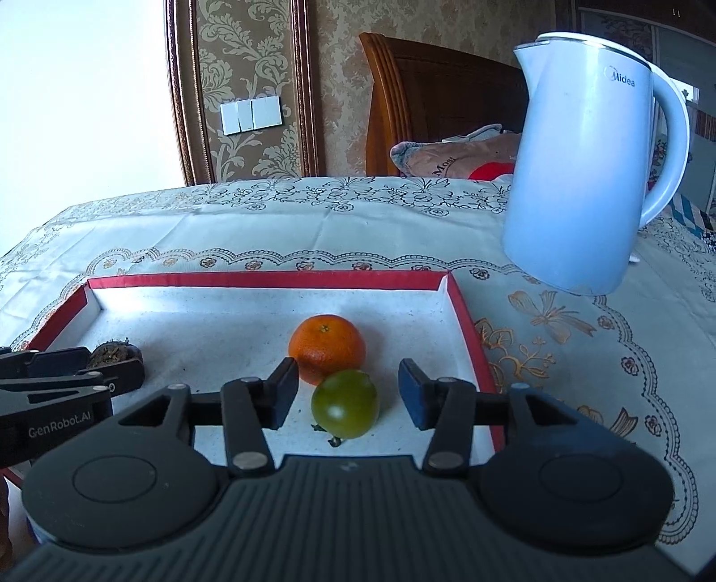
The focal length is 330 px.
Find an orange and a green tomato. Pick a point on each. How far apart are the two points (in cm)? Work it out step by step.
Orange: at (326, 344), depth ~ 17.6 cm
Green tomato: at (344, 403), depth ~ 14.9 cm
Difference in the image plane ~ 2.5 cm
Depth difference = 17.6 - 14.9 = 2.7 cm
Straight-line distance = sqrt(difference in the image plane**2 + depth difference**2) = sqrt(2.5**2 + 2.7**2) = 3.7 cm
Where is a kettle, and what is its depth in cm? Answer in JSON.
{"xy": [577, 207], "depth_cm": 23.2}
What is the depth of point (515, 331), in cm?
22.1
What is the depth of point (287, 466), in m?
0.054
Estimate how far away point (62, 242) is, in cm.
41.4
